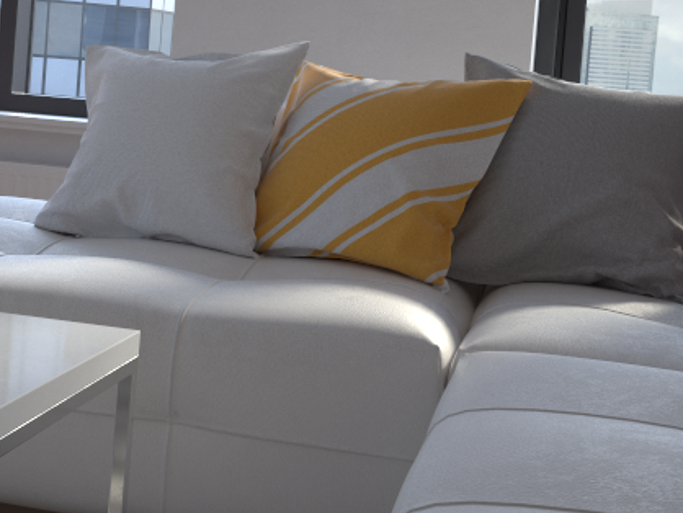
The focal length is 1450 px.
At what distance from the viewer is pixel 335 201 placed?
2814mm

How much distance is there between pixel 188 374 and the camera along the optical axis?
228 centimetres

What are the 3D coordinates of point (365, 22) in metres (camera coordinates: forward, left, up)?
(4.02, -0.07, 0.65)

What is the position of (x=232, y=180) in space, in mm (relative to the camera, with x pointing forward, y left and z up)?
(2886, 215, 150)

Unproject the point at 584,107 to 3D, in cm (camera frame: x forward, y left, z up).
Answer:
(290, -47, 29)

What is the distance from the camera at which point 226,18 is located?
13.4ft

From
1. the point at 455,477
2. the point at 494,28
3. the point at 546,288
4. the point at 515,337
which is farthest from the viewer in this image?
the point at 494,28

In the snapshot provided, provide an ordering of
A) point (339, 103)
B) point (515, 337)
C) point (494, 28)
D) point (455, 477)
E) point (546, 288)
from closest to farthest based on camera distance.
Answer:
point (455, 477), point (515, 337), point (546, 288), point (339, 103), point (494, 28)

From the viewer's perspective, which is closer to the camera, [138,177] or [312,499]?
[312,499]

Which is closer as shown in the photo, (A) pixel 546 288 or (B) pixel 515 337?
(B) pixel 515 337

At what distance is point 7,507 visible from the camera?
8.33 feet

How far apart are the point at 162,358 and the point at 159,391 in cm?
5

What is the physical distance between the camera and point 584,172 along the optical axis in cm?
282

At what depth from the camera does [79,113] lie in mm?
4524

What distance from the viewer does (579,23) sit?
4341 mm

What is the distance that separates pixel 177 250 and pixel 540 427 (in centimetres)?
129

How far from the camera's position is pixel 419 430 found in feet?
7.34

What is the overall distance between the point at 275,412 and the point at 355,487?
0.16 m

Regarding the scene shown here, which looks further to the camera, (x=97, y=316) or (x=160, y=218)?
(x=160, y=218)

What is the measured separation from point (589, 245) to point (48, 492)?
43.9 inches

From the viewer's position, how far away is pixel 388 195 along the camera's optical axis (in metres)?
2.78

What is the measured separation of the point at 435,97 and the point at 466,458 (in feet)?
4.75

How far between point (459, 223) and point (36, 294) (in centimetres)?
91
